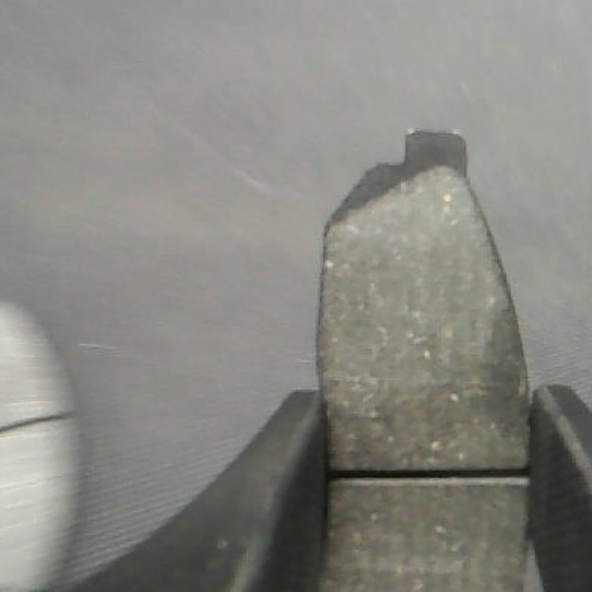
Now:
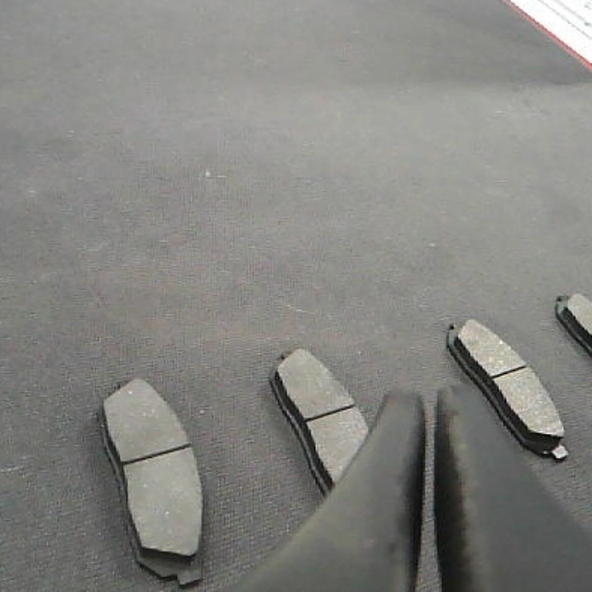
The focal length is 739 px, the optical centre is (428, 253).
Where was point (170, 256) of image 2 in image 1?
[92, 87]
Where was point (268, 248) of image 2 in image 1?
[236, 83]
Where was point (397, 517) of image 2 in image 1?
on the gripper
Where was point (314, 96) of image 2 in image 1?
out of view
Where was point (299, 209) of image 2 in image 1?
[290, 21]
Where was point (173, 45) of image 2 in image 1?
out of view
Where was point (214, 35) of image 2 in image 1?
out of view
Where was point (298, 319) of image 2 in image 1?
[262, 202]
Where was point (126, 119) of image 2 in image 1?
out of view
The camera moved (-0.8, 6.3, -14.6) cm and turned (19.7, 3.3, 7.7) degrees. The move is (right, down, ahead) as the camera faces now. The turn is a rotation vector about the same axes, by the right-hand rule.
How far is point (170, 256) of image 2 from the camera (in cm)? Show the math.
Match in image 1: (92, 87)
Lens distortion: small
With the camera's turn undone = (92, 87) rotated by (-19.7, -3.3, -7.7) degrees = (39, 393)
Parallax in y = 393 - 256 = 137 px
Pixels from centre = 393 - 253 = 140 px
Depth = (focal length · move down - pixels from centre · move ahead) / parallax = (739 · 6.3 - 140 · (-14.6)) / 137 = (4655.7 - (-2044)) / 137 = 6699.7 / 137 = 48.9 cm
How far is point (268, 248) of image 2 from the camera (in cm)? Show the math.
Match in image 1: (236, 83)
Lens distortion: small
With the camera's turn undone = (236, 83) rotated by (-19.7, -3.3, -7.7) degrees = (188, 369)
Parallax in y = 369 - 248 = 121 px
Pixels from centre = 369 - 253 = 116 px
Depth = (focal length · move down - pixels from centre · move ahead) / parallax = (739 · 6.3 - 116 · (-14.6)) / 121 = (4655.7 - (-1693.6)) / 121 = 6349.3 / 121 = 52.5 cm
